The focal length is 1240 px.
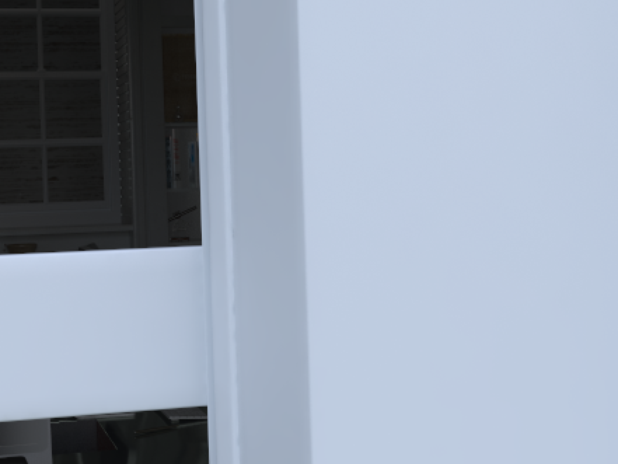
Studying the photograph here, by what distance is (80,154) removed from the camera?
6044mm

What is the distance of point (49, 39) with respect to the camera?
5979mm

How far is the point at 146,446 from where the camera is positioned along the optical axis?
10.5ft

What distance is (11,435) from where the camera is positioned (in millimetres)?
2413

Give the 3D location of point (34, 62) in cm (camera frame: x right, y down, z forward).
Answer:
(-134, -83, 596)

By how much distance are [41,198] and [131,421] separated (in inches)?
106

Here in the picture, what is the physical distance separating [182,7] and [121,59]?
2214mm

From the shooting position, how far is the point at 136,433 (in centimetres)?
334

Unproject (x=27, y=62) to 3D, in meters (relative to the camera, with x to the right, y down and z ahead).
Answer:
(-1.37, -0.82, 5.95)

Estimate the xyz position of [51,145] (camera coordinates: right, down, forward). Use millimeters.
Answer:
(-1261, -424, 5983)

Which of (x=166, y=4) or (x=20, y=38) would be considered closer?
(x=20, y=38)

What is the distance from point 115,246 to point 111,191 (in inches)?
11.7

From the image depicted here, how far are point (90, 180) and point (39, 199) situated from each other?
26 centimetres

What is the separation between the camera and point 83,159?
6.05 metres

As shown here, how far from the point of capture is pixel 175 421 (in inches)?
138

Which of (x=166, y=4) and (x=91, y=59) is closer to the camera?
(x=91, y=59)

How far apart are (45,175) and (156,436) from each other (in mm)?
2918

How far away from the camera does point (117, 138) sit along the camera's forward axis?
606 cm

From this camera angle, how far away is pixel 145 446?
10.5 ft

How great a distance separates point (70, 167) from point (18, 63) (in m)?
0.56
